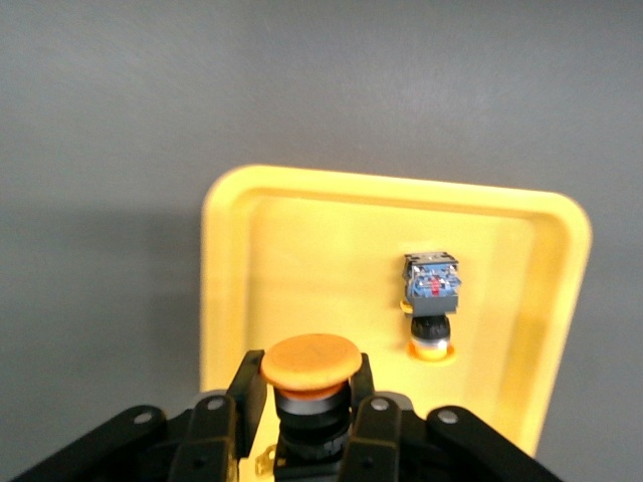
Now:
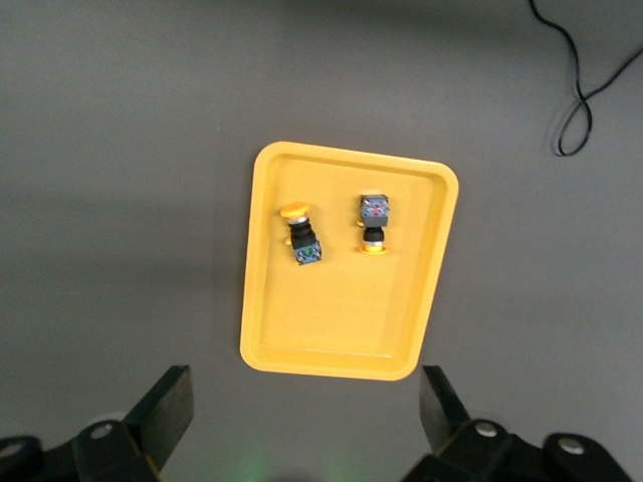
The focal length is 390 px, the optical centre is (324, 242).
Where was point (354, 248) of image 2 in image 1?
[394, 345]
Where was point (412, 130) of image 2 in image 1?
[495, 133]
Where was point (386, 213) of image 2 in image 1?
[454, 289]
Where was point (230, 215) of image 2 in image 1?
[176, 295]
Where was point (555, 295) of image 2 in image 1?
out of view
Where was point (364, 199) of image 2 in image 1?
[412, 264]
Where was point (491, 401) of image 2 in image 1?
out of view
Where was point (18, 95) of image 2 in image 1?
out of view
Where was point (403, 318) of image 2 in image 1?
hidden
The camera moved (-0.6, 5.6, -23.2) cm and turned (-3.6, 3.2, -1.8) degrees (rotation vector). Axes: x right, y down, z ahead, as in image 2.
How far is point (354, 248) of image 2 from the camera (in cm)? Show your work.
In image 1: (394, 345)
Lens distortion: small
With the camera's turn undone = (394, 345) rotated by (3.6, -3.2, 1.8) degrees = (368, 320)
Disparity in y = 320 - 248 = 72 px
Pixels from centre = 320 - 242 = 78 px
Depth = (focal length * move down - pixels from centre * move ahead) / disparity = (390 * 5.6 - 78 * (-23.2)) / 72 = (2184 - (-1809.6)) / 72 = 3993.6 / 72 = 55.5 cm
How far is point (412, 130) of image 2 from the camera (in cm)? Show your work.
In image 1: (495, 133)
Lens distortion: small
With the camera's turn undone = (495, 133) rotated by (3.6, -3.2, 1.8) degrees = (476, 114)
Disparity in x = 476 - 412 = 64 px
Pixels from centre = 476 - 324 = 152 px
Depth = (focal length * move right - pixels from centre * move ahead) / disparity = (390 * (-0.6) - 152 * (-23.2)) / 64 = (-234 - (-3526.4)) / 64 = 3292.4 / 64 = 51.4 cm
